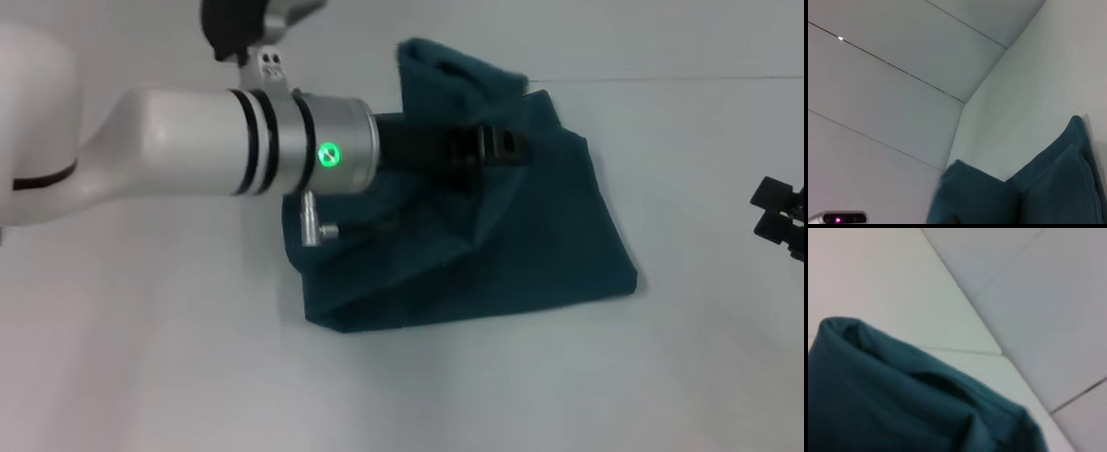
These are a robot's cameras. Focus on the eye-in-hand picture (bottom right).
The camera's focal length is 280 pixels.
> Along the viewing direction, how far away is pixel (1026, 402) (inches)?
Depth: 25.1 inches.
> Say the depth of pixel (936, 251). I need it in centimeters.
I'd estimate 90.0 centimeters.
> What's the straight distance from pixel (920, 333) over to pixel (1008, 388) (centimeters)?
Straight line: 24.2 centimeters.
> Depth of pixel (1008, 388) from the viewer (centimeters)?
Estimated at 61.8 centimeters.
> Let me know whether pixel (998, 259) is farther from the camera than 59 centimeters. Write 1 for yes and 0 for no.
1
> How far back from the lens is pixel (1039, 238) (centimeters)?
Its depth is about 71.0 centimeters.
